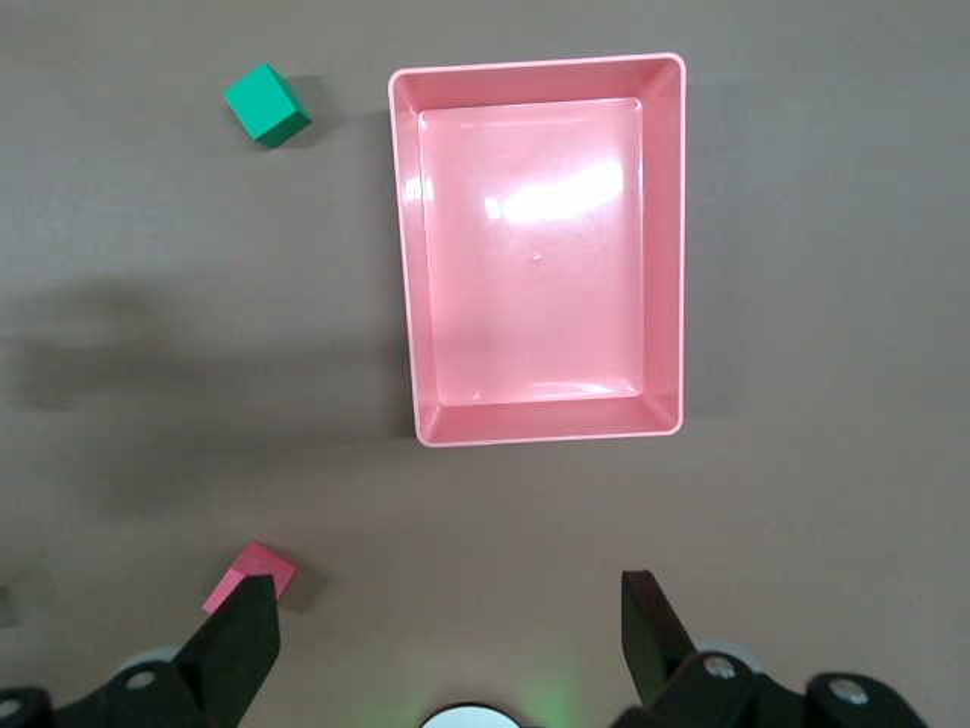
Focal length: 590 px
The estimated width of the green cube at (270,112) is 5 centimeters.
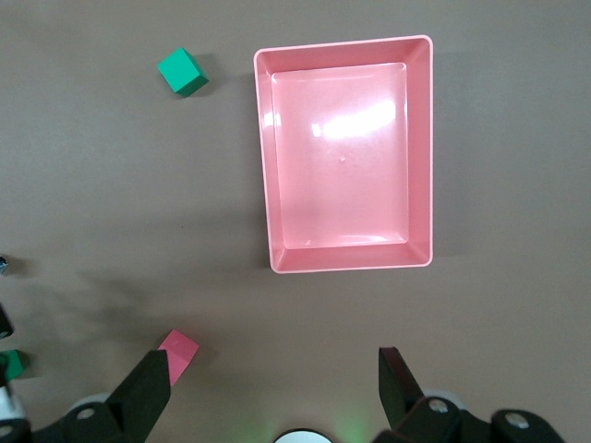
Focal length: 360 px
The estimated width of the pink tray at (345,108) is 24 centimeters.
